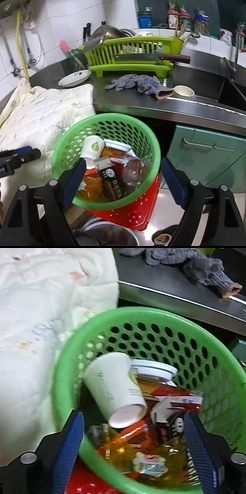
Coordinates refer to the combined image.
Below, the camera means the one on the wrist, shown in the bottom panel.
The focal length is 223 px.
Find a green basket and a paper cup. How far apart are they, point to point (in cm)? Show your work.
Green basket: pixel (243, 385), depth ≈ 30.2 cm
Paper cup: pixel (114, 389), depth ≈ 27.0 cm
Difference across the image ≈ 18.9 cm
Depth difference = 30.2 - 27.0 = 3.2 cm
Distance = sqrt(difference across the image^2 + depth difference^2) = sqrt(18.9^2 + 3.2^2) = 19.2 cm
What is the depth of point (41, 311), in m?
0.207
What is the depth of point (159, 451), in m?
0.252
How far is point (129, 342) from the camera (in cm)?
35.3
